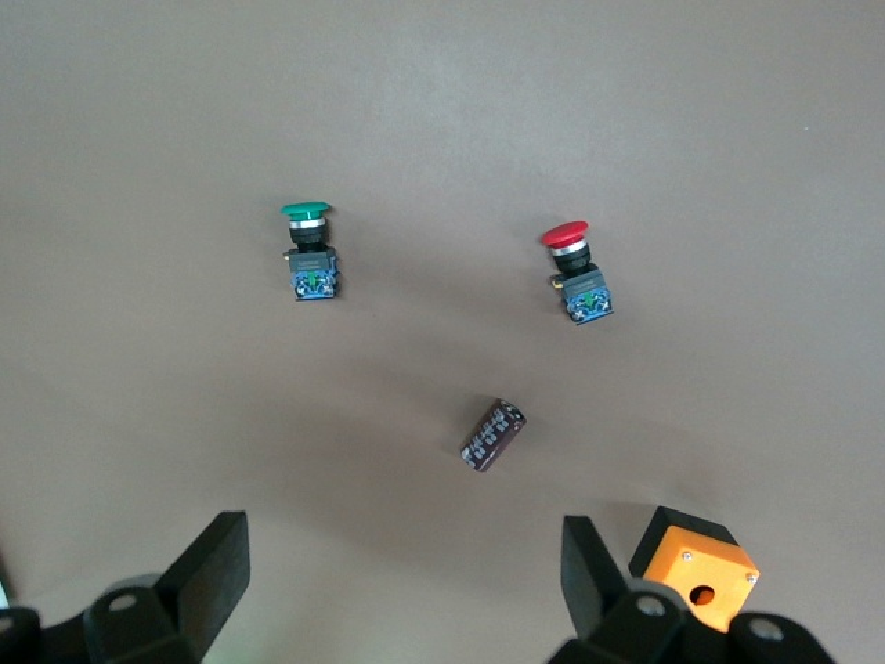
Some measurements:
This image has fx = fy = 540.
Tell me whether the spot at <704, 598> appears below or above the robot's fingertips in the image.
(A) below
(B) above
(A) below
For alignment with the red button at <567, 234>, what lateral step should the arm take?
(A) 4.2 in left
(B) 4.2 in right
(B) 4.2 in right
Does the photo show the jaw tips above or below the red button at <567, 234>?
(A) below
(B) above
(A) below
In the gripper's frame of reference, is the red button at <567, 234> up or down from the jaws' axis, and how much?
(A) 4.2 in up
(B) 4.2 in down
(A) 4.2 in up
